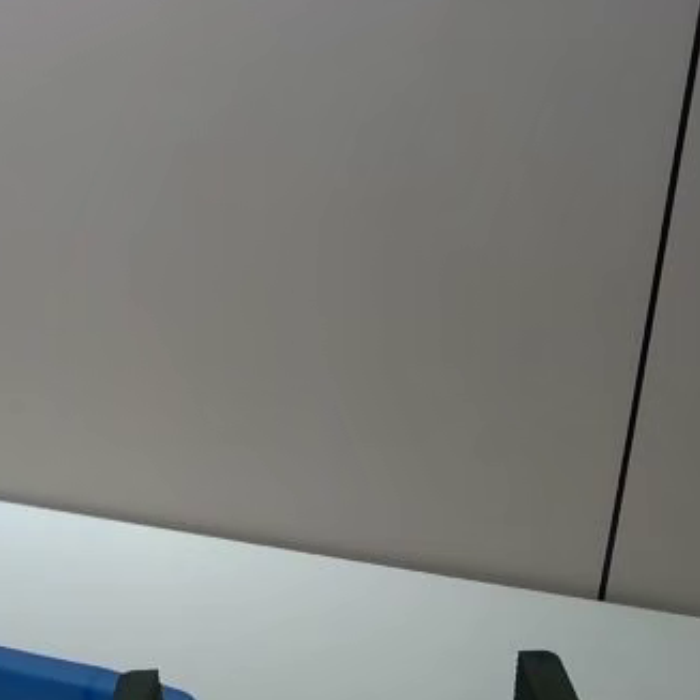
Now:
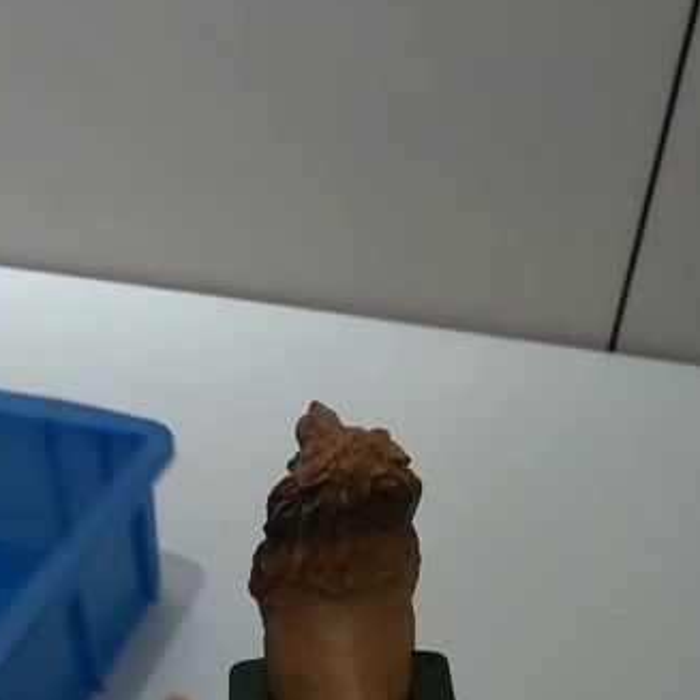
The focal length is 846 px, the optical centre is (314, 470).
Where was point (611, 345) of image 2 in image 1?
[600, 592]
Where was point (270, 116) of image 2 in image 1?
[291, 393]
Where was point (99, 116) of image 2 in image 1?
[144, 390]
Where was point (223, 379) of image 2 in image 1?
[245, 627]
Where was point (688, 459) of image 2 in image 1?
out of view
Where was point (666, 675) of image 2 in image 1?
out of view
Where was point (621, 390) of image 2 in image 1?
[610, 640]
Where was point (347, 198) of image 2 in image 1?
[358, 461]
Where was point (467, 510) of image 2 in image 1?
out of view
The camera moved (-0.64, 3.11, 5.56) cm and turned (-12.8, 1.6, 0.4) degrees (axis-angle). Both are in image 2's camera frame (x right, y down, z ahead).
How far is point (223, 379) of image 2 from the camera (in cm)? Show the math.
Match in image 1: (245, 627)
Lens distortion: small
Corrected for the turn = (245, 627) rotated by (12.8, -1.6, -0.4) degrees = (223, 437)
Disparity in y = 437 − 379 = 58 px
Pixels from centre = 437 − 470 = -33 px
Depth = (focal length × move down − pixels from centre × move ahead) / disparity = (846 × 3.11 − (-33) × 5.56) / 58 = (2631.06 − (-183.48)) / 58 = 2814.54 / 58 = 48.5 cm
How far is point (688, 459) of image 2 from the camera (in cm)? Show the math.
Match in image 1: out of view, so can't triangulate
Depth ≈ 42.8 cm
